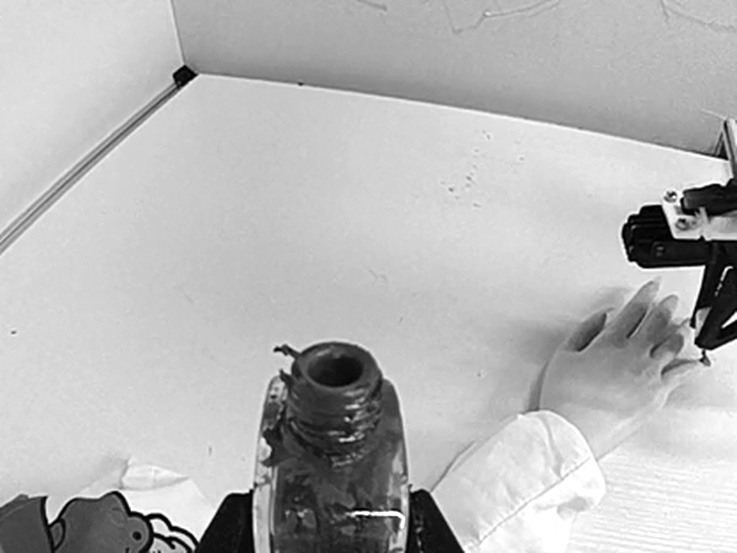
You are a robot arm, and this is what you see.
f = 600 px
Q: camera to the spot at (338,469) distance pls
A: ~7.9cm.
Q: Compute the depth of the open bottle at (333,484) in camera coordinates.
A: ~7.8cm.
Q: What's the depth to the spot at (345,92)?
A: ~73.2cm.
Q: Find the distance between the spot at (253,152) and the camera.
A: ~64.7cm.
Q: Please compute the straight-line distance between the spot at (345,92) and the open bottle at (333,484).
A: ~70.4cm.
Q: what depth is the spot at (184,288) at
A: ~50.5cm.
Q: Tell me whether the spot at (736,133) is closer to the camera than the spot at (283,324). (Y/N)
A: N.
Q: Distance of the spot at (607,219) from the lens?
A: ~54.0cm.
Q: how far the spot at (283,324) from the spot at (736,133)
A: ~55.8cm.
